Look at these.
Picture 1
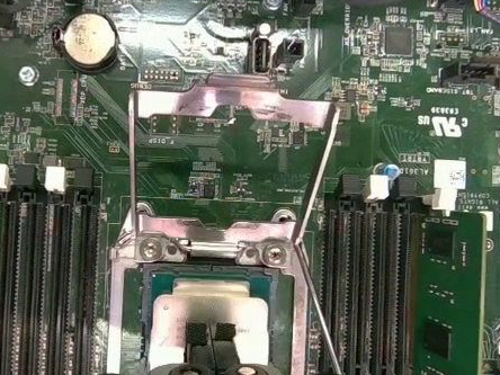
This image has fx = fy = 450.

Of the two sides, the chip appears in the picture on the right.
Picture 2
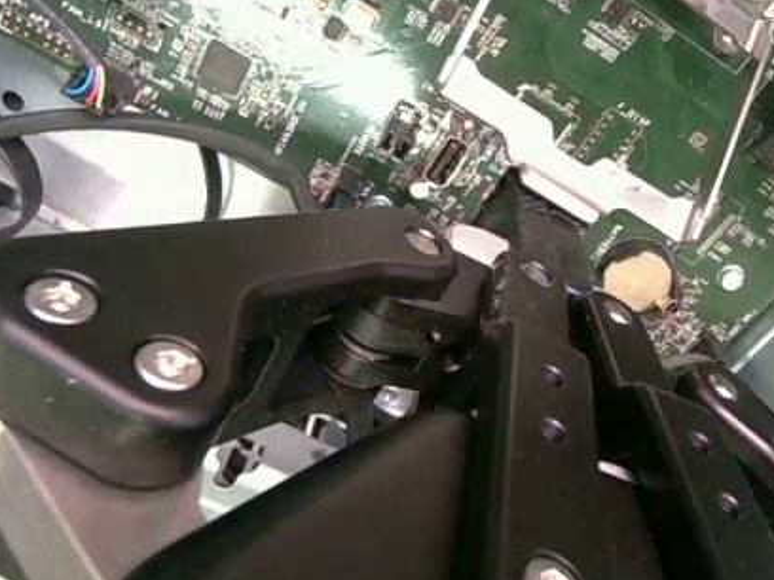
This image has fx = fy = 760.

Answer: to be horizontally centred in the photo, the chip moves right.
